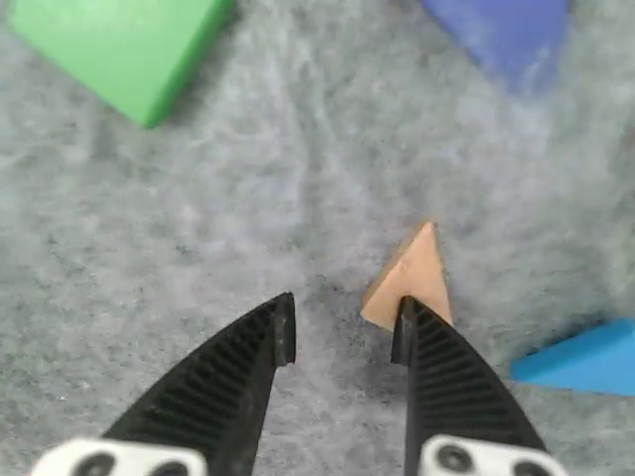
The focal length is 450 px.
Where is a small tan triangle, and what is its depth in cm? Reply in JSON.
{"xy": [413, 273], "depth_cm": 11.9}
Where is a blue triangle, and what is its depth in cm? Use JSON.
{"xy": [593, 361], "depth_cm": 12.2}
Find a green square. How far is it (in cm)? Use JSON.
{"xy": [131, 50], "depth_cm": 9.6}
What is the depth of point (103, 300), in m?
0.13
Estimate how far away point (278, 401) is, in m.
0.15
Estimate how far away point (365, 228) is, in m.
0.12
